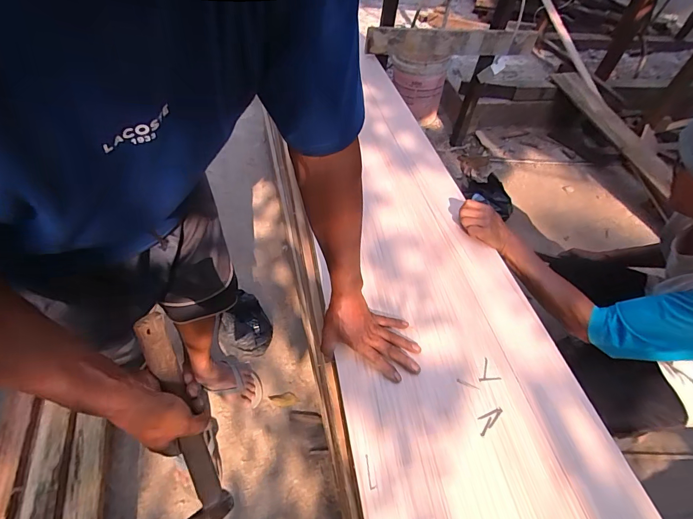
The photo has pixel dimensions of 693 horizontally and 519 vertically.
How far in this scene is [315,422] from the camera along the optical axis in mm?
1061

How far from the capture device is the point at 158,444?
419 mm

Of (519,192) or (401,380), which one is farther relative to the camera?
(519,192)

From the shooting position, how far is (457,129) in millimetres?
1990

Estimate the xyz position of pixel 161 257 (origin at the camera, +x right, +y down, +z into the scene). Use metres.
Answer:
(-0.321, -0.003, 0.619)

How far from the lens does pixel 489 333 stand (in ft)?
2.162

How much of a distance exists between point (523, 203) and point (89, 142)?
1907 mm

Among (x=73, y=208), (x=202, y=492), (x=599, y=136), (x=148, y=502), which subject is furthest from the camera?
(x=599, y=136)

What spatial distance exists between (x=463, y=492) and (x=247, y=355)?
82.2 cm

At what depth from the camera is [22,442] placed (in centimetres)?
80.8

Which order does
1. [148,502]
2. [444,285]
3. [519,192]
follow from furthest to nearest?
1. [519,192]
2. [148,502]
3. [444,285]

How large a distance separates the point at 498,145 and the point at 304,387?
1.784 m

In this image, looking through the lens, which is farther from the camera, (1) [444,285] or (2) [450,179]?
(2) [450,179]

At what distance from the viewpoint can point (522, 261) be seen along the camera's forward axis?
0.805 metres

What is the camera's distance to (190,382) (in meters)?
0.470

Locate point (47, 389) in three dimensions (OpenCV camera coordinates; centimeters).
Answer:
(-29.2, 12.7, 34.9)

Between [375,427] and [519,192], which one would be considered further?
[519,192]

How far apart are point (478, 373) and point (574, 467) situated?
0.177 metres

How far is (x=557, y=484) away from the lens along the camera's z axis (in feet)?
1.666

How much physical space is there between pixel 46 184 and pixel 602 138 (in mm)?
2619

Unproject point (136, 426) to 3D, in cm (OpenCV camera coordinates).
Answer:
(-23.1, 18.4, 39.2)

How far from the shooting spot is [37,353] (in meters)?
0.333

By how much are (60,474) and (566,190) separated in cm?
227.2
